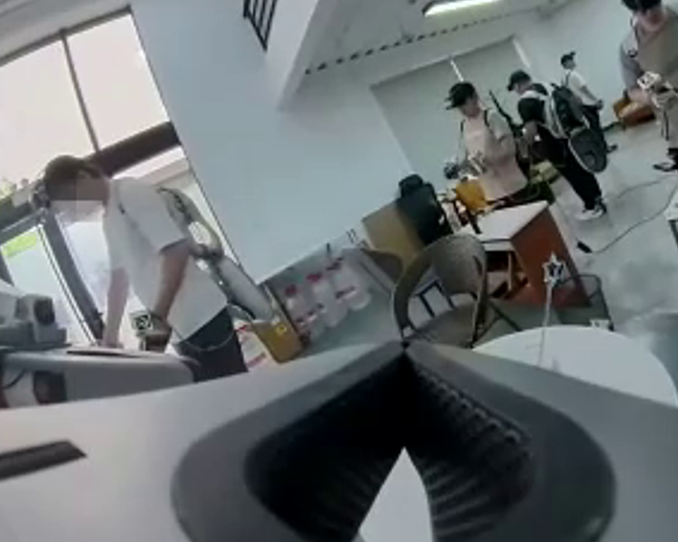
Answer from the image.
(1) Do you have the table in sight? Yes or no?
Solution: yes
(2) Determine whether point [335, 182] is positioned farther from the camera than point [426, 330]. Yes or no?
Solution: yes
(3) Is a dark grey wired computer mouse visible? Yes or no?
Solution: no
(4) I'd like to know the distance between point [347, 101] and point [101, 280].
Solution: 3.7 m
